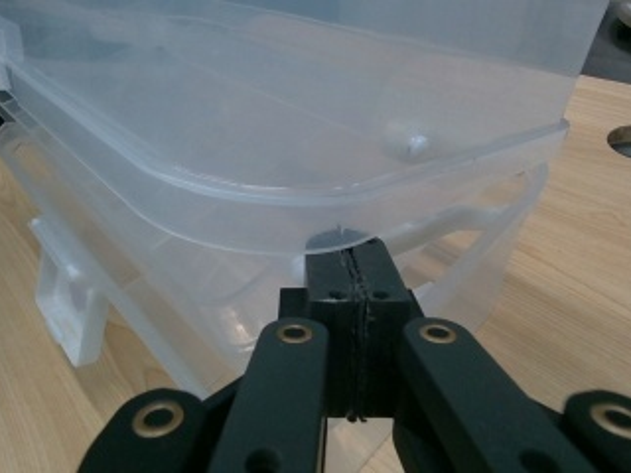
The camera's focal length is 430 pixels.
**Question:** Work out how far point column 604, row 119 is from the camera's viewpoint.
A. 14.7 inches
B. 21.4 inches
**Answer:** A

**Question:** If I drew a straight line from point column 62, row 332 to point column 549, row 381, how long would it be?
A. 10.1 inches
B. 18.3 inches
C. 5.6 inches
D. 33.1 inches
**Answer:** A

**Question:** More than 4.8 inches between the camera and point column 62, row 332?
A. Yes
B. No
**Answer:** A

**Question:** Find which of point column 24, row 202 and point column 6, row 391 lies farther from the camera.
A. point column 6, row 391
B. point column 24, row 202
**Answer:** B

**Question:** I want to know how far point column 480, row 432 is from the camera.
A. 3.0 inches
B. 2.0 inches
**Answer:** B

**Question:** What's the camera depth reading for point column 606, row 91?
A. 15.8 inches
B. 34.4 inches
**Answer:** A

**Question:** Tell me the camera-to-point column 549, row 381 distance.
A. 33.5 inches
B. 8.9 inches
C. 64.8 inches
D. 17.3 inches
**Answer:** B

